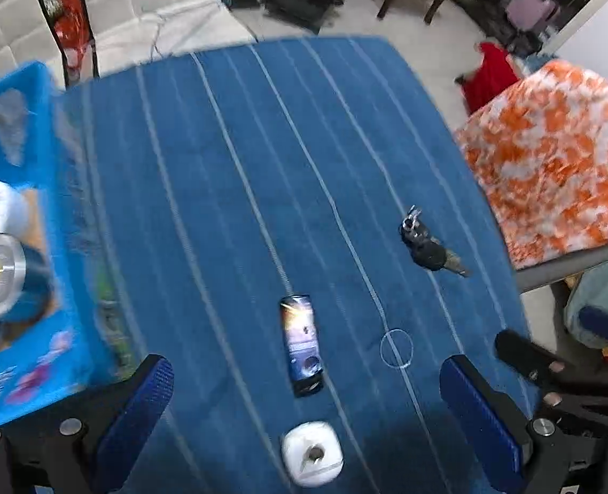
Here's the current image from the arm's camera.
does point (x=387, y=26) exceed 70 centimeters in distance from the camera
yes

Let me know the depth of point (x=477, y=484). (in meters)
approx. 0.246 meters

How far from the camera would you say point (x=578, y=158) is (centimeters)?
approx. 45.9 centimeters

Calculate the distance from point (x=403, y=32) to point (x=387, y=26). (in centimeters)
approx. 9.9 centimeters

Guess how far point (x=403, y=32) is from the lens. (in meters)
approx. 1.523 meters

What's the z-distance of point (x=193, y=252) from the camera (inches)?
approx. 10.2 inches

